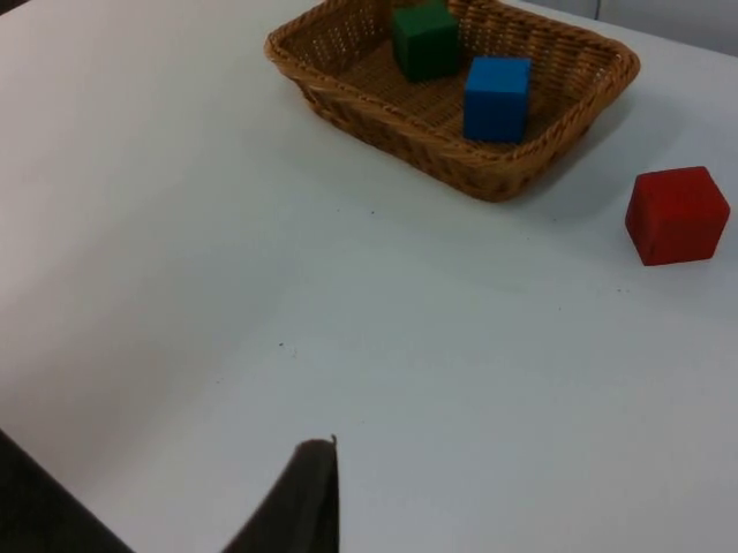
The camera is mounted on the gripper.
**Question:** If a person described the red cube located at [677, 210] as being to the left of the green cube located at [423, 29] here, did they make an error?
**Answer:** Yes.

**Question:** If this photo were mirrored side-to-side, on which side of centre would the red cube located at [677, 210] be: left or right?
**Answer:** Left.

